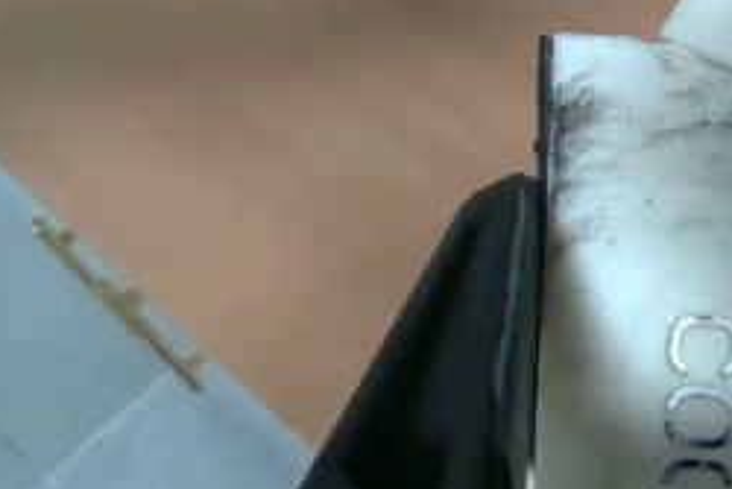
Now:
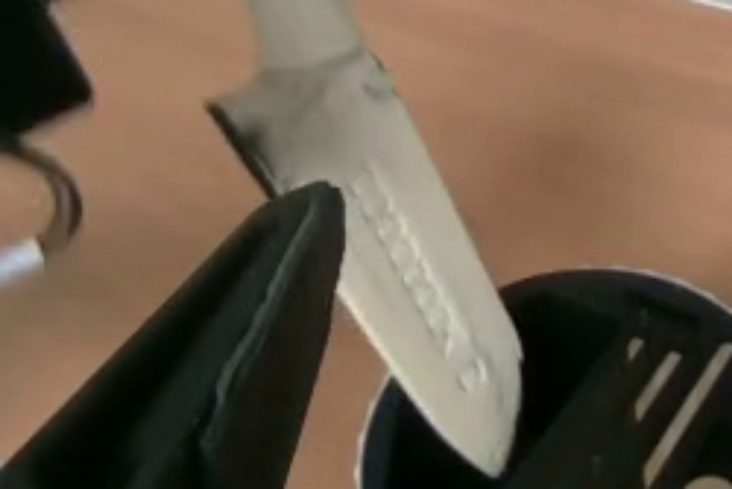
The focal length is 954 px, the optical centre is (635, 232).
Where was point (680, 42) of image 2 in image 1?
out of view
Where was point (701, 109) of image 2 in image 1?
out of view
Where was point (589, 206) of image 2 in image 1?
hidden
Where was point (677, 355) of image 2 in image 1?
out of view
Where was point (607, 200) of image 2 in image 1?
out of view
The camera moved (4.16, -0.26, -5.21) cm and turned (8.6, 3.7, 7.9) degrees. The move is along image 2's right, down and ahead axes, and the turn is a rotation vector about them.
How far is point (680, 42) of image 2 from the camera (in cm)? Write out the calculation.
Match in image 1: out of view, so can't triangulate
Depth by eye ≈ 83.0 cm
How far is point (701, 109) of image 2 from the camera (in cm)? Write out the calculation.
Match in image 1: out of view, so can't triangulate
Depth by eye ≈ 76.4 cm
